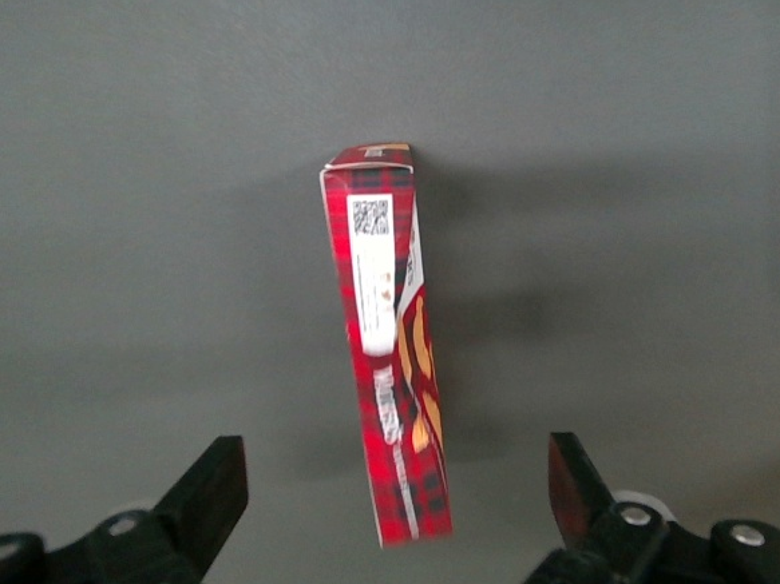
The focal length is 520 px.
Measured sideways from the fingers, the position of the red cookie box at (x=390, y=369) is 0.7 centimeters left.
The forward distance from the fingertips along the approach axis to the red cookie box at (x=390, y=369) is 8.3 centimeters.
